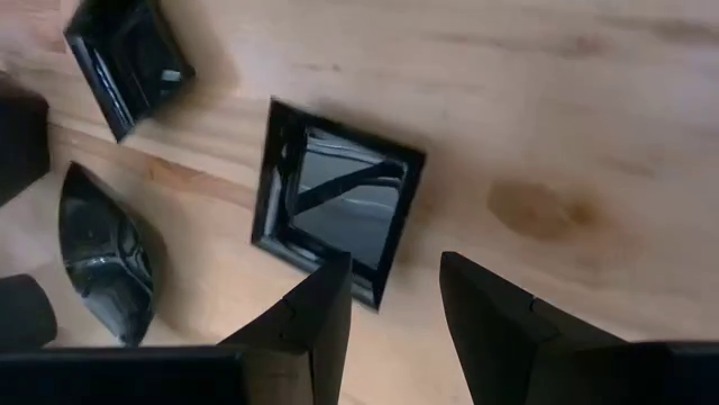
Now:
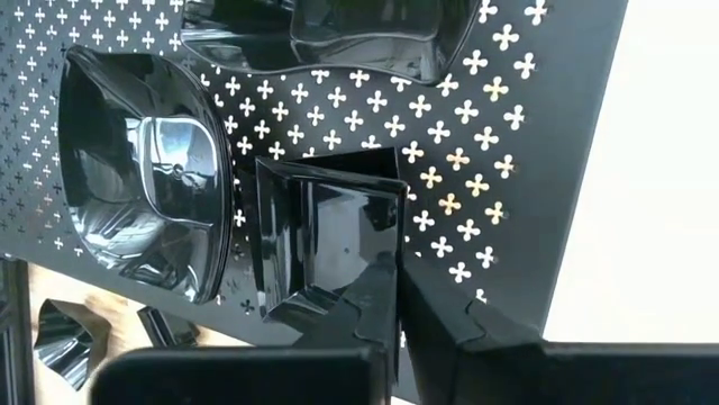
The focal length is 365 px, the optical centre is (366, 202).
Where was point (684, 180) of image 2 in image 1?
out of view
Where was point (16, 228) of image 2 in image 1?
out of view
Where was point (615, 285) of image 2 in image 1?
out of view
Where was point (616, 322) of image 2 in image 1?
out of view
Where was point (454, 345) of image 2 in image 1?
on the gripper
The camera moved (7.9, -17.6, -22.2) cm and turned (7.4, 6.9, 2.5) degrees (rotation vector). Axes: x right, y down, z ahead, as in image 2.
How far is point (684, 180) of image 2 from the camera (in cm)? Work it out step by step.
Match in image 1: out of view, so can't triangulate
Estimated depth ≈ 17.0 cm
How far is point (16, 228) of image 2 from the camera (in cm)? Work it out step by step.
Match in image 1: out of view, so can't triangulate
Estimated depth ≈ 21.5 cm
